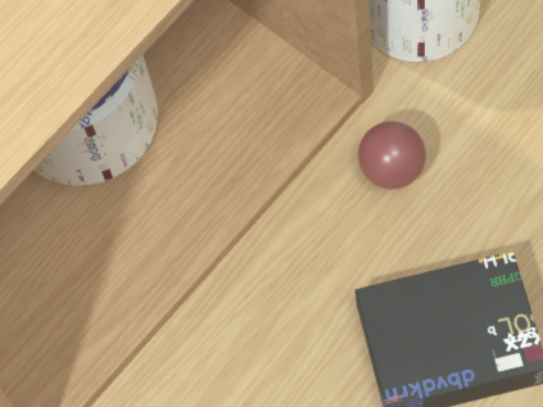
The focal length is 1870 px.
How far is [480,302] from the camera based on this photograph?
103.7cm

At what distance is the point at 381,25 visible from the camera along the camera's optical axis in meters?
1.09

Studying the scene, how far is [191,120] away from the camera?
1112mm

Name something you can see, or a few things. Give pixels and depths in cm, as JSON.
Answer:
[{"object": "ball", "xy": [392, 154], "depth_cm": 106.4}, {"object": "box", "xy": [451, 337], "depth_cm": 103.1}]

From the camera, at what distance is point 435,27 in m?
1.08

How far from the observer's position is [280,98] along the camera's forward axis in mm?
1113

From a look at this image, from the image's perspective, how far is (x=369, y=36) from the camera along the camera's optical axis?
1053 mm

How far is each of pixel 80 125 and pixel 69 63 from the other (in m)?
0.21

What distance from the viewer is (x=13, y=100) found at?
0.81 metres

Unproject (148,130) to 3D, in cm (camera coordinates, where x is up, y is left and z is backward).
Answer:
(4.3, 7.2, -108.9)

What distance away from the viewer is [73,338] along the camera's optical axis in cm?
106.5

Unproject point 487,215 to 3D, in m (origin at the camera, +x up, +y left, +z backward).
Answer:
(-0.007, -0.125, -1.086)
